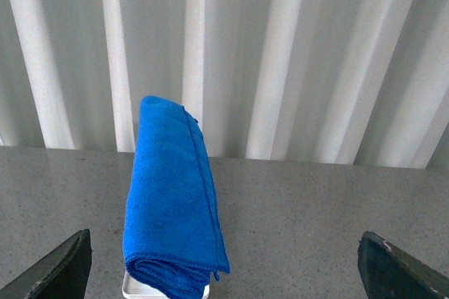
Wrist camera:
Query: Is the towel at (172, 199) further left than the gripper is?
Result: Yes.
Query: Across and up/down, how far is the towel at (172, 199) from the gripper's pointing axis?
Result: 2.9 centimeters left, 12.0 centimeters down.
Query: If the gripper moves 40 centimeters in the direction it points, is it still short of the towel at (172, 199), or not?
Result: No.
